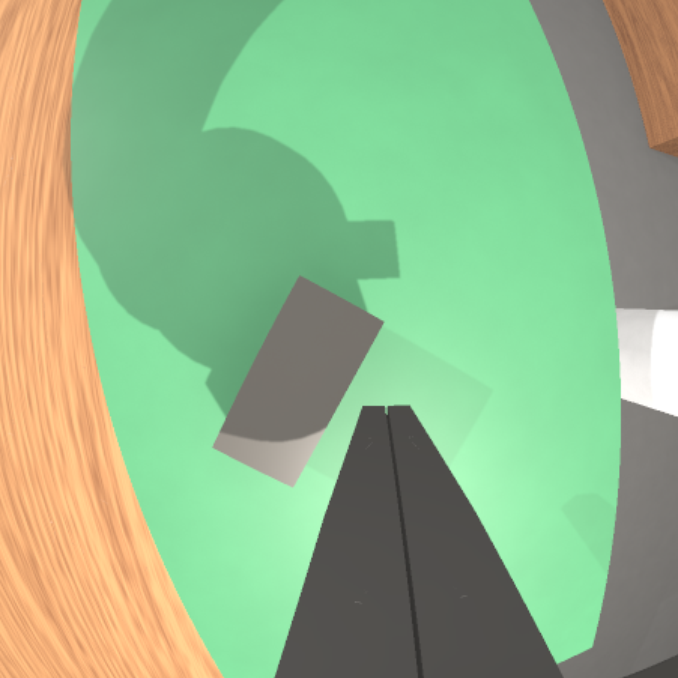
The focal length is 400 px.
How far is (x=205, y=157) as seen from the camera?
17.3 centimetres

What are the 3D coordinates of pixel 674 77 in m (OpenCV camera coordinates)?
(0.858, -0.714, 0.636)

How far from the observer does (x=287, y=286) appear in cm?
18.1

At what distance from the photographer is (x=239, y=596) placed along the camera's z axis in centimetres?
19.0

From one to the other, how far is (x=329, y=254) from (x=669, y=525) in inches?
57.53

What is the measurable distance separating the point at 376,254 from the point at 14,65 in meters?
0.271

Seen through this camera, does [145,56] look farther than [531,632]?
Yes

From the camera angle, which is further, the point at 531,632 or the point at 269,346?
the point at 269,346

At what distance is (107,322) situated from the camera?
0.575 ft

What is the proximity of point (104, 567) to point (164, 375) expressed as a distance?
13.1cm

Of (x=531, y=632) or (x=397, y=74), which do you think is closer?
(x=531, y=632)

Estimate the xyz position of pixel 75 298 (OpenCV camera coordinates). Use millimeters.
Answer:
(-134, -23, 175)

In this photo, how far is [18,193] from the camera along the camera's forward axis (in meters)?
0.168

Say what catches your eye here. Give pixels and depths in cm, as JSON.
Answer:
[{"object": "block", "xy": [296, 381], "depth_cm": 14.8}]

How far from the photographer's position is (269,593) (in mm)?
191

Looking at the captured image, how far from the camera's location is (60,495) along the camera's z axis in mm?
181

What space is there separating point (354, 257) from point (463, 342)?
0.066m

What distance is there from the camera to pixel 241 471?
185mm
